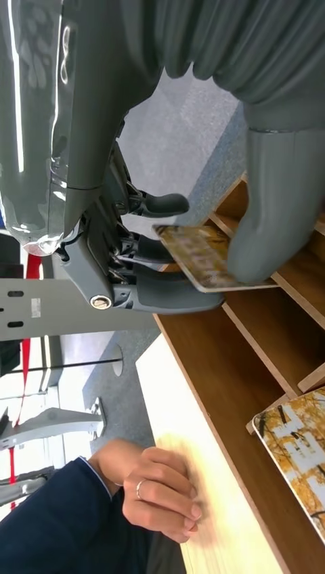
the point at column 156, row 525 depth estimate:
13.0 inches
